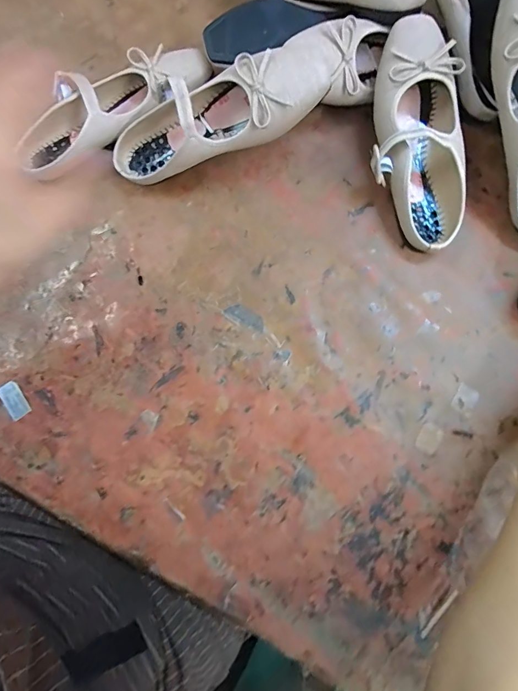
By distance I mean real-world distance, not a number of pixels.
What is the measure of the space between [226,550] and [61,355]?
0.264 m

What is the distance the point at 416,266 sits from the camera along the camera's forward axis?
1.296 feet

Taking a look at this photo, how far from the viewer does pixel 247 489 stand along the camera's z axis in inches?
15.60

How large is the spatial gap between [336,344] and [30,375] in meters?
0.330

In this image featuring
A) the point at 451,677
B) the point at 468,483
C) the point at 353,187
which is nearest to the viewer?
the point at 451,677

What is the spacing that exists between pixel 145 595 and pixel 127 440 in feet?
0.561

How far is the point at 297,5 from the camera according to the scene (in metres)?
0.362

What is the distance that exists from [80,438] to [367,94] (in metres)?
0.482

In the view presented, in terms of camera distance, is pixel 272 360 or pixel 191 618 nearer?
pixel 272 360

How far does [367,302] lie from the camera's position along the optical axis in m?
0.397

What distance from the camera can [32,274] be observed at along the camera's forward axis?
0.447m

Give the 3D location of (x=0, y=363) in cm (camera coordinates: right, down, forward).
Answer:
(-27.8, 1.4, 44.0)

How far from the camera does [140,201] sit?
0.441 metres

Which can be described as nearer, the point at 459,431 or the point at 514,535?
the point at 514,535

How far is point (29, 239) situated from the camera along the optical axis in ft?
0.879

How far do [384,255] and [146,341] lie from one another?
27.8 centimetres

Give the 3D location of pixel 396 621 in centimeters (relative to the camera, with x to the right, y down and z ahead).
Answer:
(12.8, 24.7, 36.9)

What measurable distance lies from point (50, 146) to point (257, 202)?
0.853 feet

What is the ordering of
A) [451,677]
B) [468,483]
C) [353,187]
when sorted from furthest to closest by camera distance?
[353,187] → [468,483] → [451,677]

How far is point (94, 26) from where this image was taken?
47.7 centimetres

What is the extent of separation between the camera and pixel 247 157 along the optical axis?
0.428 meters

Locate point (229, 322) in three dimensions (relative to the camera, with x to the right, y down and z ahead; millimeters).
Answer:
(-30, -28, 413)

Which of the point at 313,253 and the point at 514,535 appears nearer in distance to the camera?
the point at 514,535
